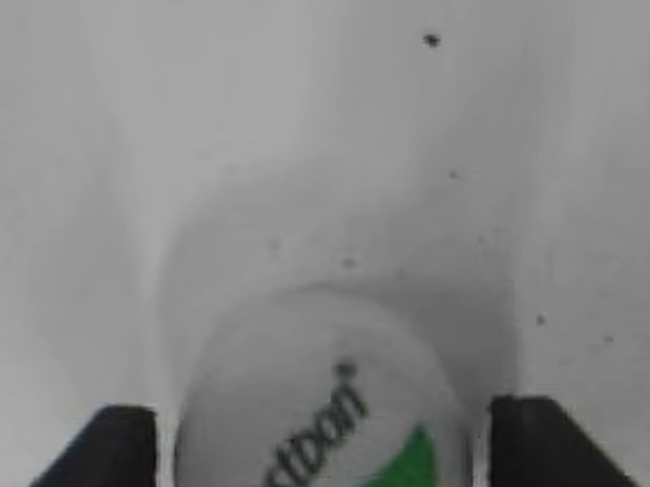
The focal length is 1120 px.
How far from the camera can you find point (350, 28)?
0.356ft

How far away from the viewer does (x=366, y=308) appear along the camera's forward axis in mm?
115

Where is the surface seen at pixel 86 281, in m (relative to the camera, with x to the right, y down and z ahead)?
(-0.025, 0.004, 0.117)

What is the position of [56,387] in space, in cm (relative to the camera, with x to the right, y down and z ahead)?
(-2.9, 1.5, 12.0)

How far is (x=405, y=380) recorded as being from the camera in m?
0.109

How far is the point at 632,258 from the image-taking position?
0.113 metres

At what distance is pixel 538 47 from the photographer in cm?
10.8

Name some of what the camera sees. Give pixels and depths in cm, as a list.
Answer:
- white cap (325,481): 10.9 cm

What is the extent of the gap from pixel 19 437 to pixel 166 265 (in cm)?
2.6

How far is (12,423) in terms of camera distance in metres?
0.122

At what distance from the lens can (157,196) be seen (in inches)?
4.49

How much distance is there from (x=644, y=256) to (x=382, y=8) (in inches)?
1.42

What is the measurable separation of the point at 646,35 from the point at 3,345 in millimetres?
72

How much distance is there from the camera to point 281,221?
11.4cm

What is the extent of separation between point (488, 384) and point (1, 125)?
56 millimetres
